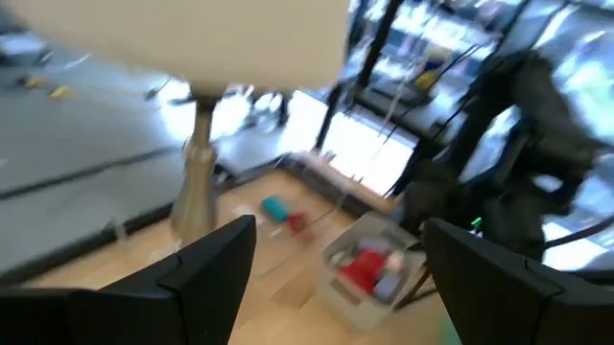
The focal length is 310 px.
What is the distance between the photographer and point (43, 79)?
2583mm

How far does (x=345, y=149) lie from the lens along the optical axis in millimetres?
2663

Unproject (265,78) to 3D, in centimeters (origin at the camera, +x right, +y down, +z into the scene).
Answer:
(-3.0, -6.6, 21.0)

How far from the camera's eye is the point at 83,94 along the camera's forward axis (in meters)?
2.59

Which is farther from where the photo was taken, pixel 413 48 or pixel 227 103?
pixel 227 103

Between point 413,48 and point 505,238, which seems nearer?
point 505,238

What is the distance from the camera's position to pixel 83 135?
2.14 m

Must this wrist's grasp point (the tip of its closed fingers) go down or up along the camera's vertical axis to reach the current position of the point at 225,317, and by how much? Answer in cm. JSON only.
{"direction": "down", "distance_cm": 1.8}

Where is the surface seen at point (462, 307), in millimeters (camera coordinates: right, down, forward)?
(41, 35, 82)

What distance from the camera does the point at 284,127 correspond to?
3235mm

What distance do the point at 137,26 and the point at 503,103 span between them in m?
0.53

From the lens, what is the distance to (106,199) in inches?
68.23

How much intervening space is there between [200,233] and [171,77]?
249 mm

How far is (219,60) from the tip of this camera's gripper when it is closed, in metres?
0.14

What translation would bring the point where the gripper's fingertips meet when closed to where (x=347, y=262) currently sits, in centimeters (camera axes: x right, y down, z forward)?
(5.8, 13.6, 44.9)

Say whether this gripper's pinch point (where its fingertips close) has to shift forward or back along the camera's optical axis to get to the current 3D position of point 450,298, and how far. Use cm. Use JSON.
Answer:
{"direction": "back", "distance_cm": 2.1}

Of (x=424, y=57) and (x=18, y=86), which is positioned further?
(x=18, y=86)

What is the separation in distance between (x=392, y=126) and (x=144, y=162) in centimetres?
174.2

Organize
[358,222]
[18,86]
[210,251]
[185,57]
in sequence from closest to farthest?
1. [210,251]
2. [185,57]
3. [358,222]
4. [18,86]

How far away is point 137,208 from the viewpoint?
5.744 ft

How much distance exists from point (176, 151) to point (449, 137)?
195.3 centimetres

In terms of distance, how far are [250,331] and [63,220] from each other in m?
1.58

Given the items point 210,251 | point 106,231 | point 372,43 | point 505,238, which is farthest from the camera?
point 372,43

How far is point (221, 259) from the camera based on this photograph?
77mm

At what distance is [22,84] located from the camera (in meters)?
2.43

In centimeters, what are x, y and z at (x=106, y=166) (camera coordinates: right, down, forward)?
(-129.5, -6.1, 195.7)

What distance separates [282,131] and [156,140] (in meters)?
1.21
